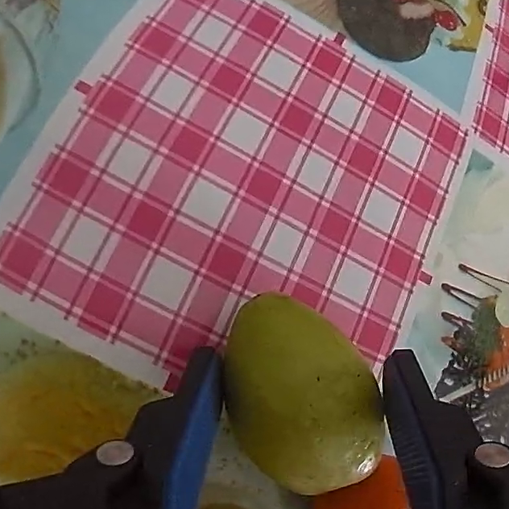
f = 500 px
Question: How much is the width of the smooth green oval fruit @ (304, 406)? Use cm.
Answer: around 3.5 centimetres

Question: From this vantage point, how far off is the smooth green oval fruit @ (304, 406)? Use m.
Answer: around 0.102 metres

